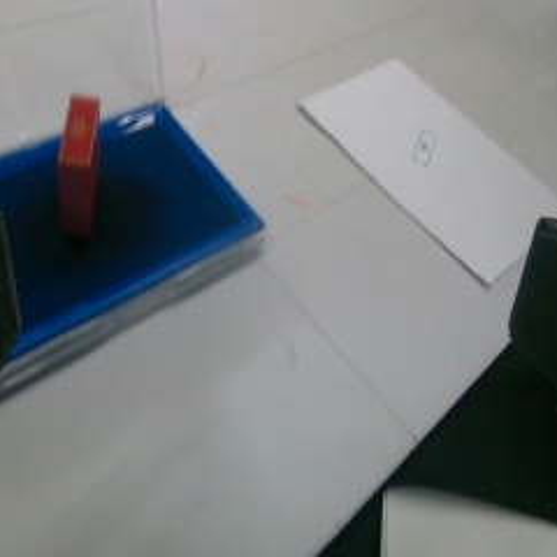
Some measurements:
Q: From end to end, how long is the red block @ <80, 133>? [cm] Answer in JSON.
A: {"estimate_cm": 5.2}
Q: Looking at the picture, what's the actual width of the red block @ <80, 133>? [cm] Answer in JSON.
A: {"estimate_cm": 1.2}
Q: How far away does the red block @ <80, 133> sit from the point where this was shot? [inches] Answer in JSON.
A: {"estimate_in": 6.7}
